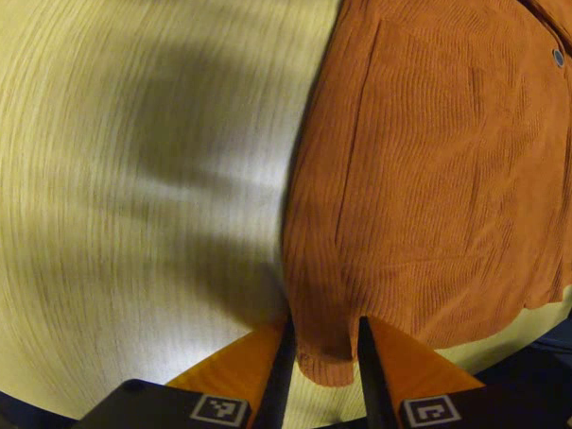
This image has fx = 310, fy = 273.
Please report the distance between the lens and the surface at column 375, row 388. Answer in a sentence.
The range from the camera to the surface at column 375, row 388 is 8.0 cm.
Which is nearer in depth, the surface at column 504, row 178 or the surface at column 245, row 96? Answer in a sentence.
Of the surface at column 504, row 178 and the surface at column 245, row 96, the camera is closer to the surface at column 245, row 96.
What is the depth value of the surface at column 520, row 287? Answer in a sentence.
Measured from the camera, the surface at column 520, row 287 is 19.8 cm away.
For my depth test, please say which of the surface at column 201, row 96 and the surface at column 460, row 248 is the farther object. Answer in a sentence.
Measured from the camera, the farther of the surface at column 201, row 96 and the surface at column 460, row 248 is the surface at column 460, row 248.
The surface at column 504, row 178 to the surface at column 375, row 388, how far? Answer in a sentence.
The distance separating the surface at column 504, row 178 and the surface at column 375, row 388 is roughly 16.6 cm.
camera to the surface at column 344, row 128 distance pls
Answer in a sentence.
The surface at column 344, row 128 lies at roughly 11.9 cm from the camera.
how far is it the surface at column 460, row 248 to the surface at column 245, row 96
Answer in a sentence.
Going straight from the surface at column 460, row 248 to the surface at column 245, row 96 covers 14.8 cm.
